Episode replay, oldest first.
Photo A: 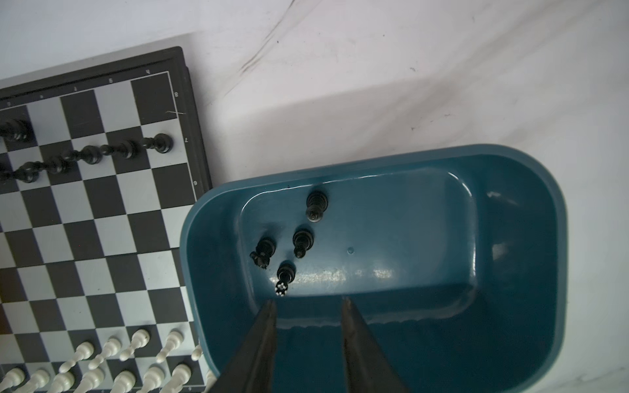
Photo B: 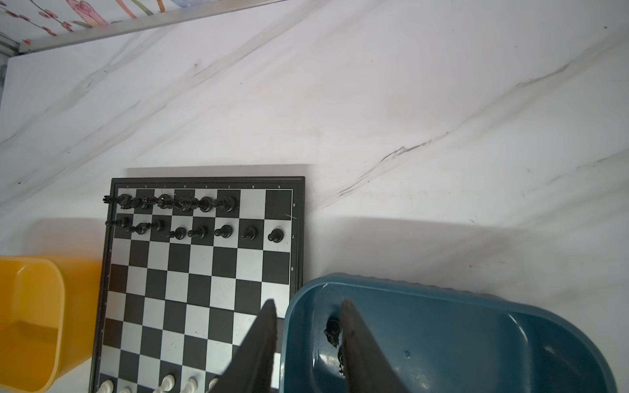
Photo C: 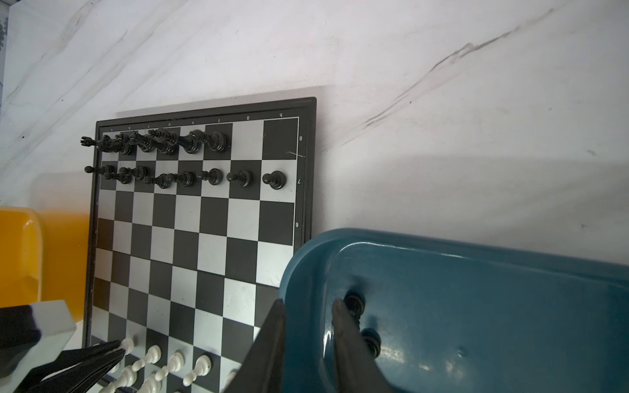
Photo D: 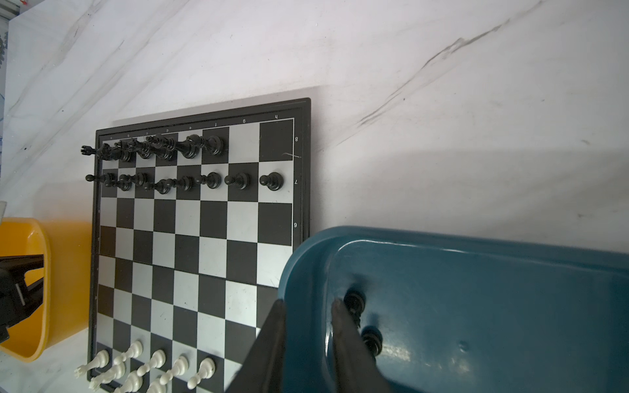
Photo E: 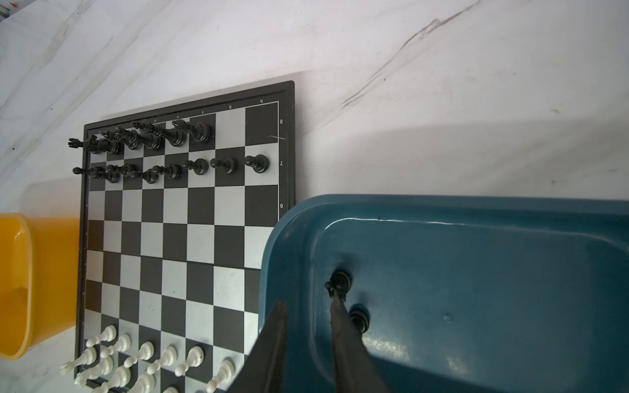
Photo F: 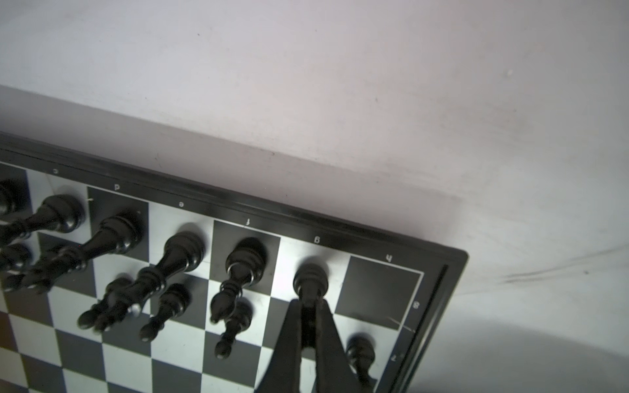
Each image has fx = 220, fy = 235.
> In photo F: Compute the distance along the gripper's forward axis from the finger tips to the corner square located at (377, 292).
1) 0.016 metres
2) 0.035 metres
1
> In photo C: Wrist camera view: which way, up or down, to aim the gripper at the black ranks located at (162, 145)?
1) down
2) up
2
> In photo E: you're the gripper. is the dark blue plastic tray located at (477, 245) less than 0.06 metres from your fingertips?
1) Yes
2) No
2
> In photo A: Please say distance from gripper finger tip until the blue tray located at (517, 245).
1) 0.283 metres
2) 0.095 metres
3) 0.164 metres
3
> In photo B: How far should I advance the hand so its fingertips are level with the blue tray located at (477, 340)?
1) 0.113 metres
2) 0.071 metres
2
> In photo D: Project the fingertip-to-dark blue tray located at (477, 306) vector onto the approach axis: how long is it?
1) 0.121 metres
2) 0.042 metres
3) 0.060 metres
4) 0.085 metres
2
